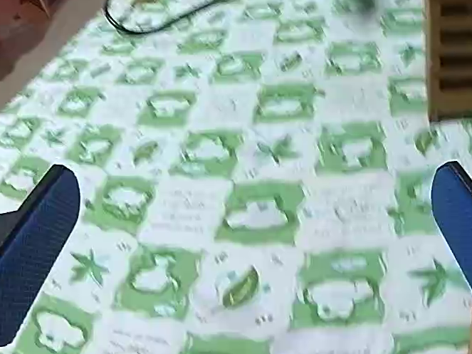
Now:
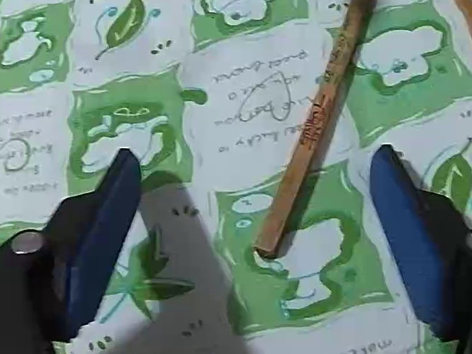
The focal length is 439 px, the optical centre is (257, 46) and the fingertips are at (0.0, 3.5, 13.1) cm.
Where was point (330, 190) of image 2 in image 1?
out of view
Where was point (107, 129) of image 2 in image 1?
out of view
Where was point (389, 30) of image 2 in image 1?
[440, 344]
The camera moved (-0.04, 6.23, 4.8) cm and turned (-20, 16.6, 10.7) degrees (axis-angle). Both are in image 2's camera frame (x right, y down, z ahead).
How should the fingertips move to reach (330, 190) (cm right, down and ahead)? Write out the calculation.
In image 1: out of view, so can't triangulate
Depth ≈ 11.9 cm
Right of the camera ≈ 2.1 cm
Down from the camera ≈ 4.1 cm
Offset = (right, down, depth) - fingertips = (2.1, 4.1, 11.9) - (0.0, 3.5, 13.1) = (2.1, 0.6, -1.2) cm
Would closing now pinch that exact spot? maybe
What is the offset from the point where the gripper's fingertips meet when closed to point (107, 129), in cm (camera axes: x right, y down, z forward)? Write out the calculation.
In image 1: out of view, so can't triangulate
Depth ≈ 13.9 cm
Right of the camera ≈ -5.0 cm
Down from the camera ≈ 2.8 cm
Offset = (right, down, depth) - fingertips = (-5.0, 2.8, 13.9) - (0.0, 3.5, 13.1) = (-5.0, -0.7, 0.8) cm
Would closing now pinch that exact spot? no
